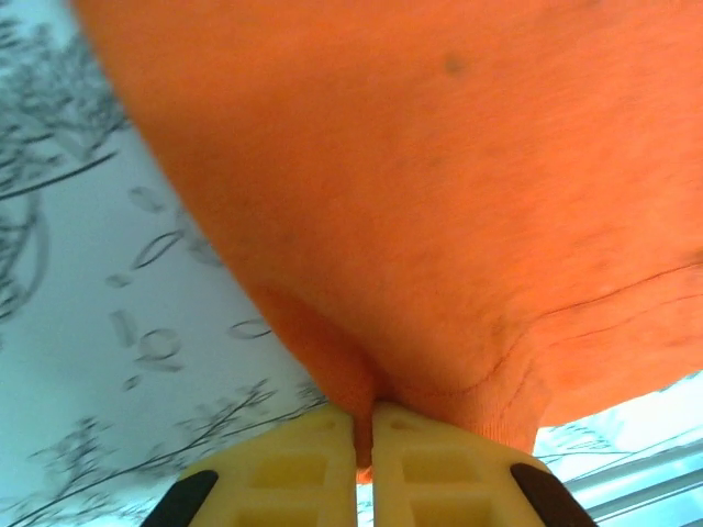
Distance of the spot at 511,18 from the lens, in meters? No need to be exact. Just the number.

0.07

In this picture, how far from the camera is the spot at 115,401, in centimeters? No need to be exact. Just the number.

8

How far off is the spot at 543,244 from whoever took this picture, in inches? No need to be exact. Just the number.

3

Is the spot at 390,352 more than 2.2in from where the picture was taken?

yes

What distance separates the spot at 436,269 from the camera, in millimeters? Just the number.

82

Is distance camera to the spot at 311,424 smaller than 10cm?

yes

